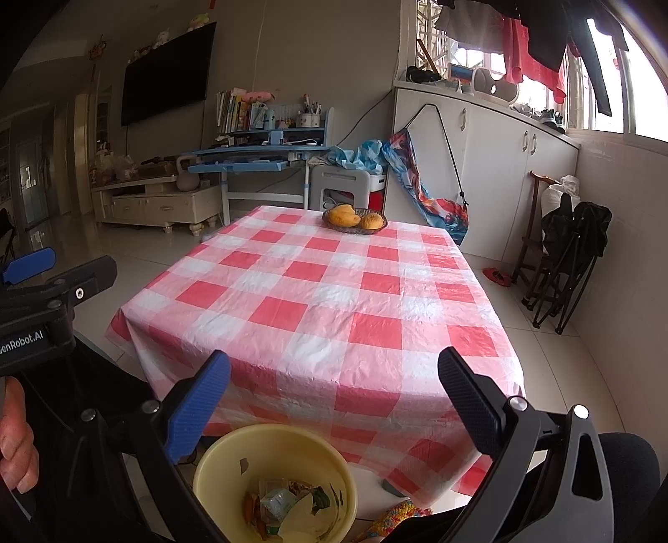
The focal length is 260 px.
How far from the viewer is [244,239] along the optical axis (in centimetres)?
46.5

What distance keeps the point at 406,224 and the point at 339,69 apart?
4.244ft

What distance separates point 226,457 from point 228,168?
118.7 cm

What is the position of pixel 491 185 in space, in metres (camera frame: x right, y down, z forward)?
(0.854, -0.515, 1.138)

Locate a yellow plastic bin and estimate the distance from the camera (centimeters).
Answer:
(234, 453), 30.8 centimeters

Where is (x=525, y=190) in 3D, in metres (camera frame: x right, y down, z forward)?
(1.083, -0.509, 1.085)

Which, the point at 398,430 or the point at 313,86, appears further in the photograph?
the point at 313,86

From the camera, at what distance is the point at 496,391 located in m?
0.074

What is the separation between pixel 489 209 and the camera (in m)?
1.203

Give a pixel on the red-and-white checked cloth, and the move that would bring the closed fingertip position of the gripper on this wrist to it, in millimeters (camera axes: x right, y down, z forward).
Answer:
(334, 293), offset (0, -20, 203)

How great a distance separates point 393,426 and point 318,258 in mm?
279

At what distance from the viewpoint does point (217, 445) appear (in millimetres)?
275

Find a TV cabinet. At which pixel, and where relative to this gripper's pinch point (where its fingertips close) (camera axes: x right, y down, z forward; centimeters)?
(159, 205), offset (-124.4, -57.2, 133.6)

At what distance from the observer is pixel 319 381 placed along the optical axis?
0.211m

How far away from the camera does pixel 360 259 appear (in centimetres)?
42.7

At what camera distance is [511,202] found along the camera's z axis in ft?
3.762

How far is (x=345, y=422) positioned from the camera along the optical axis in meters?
0.247

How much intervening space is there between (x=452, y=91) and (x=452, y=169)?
1.435 ft

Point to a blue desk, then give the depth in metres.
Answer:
[251, 163], 1.064 metres

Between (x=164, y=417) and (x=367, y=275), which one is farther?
(x=367, y=275)

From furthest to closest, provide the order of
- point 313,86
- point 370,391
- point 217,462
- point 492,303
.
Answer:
point 313,86 > point 492,303 > point 217,462 > point 370,391

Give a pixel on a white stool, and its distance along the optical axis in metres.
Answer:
(340, 184), 1.280 metres
